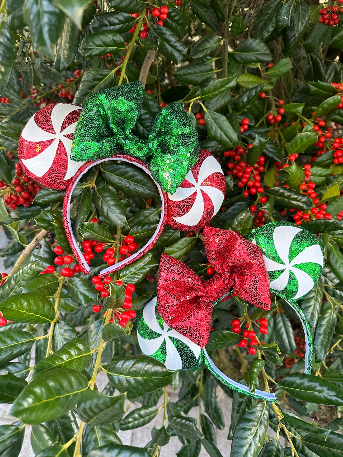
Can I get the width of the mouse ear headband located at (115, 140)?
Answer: That'd be about 24.8 cm.
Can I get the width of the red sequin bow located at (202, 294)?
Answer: That'd be about 15.1 cm.
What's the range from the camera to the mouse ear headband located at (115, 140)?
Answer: 45.4 cm.
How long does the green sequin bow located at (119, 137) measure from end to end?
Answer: 14.8 cm or so.
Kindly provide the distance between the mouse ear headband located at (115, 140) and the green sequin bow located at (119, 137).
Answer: Approximately 0.6 cm.
